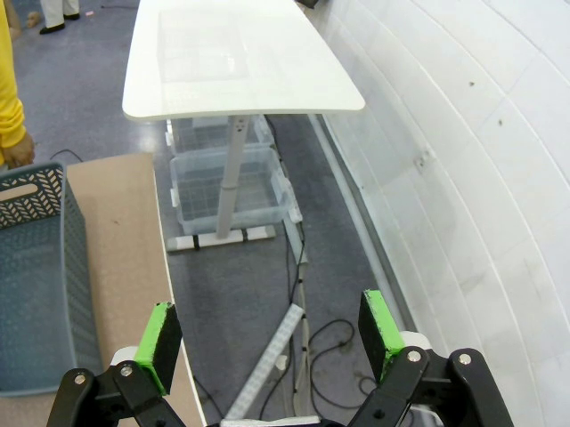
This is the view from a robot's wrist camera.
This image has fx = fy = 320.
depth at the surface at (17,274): 0.38 meters.
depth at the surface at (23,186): 0.40 meters.
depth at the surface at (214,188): 1.55 meters.
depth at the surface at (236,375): 1.19 meters.
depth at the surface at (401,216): 1.42 meters.
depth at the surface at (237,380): 1.18 meters.
